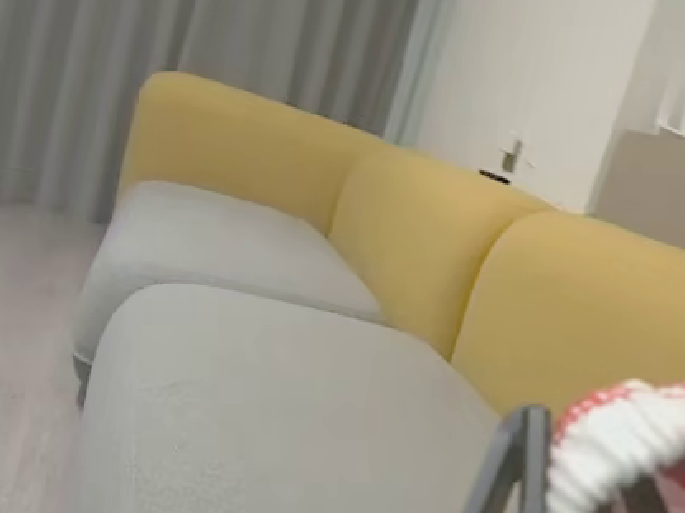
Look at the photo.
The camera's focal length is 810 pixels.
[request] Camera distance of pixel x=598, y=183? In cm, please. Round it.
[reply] 188 cm.
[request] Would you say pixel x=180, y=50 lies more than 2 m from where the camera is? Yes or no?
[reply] yes
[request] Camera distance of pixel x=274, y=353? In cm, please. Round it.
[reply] About 121 cm.
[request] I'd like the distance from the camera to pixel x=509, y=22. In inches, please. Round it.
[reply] Estimated at 105 in.
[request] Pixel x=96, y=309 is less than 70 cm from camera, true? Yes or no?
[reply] no
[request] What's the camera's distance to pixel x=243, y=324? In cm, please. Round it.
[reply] About 133 cm.
